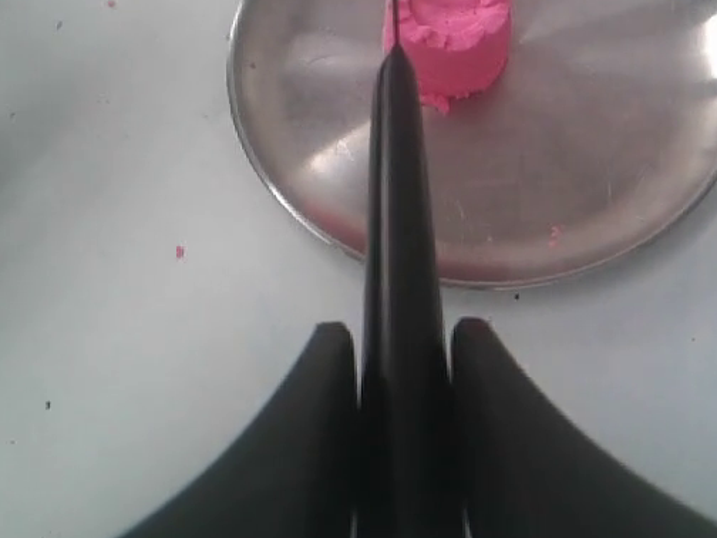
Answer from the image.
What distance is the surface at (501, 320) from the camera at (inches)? 12.4 inches, roughly.
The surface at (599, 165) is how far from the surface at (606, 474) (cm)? The distance is about 27.5 centimetres.
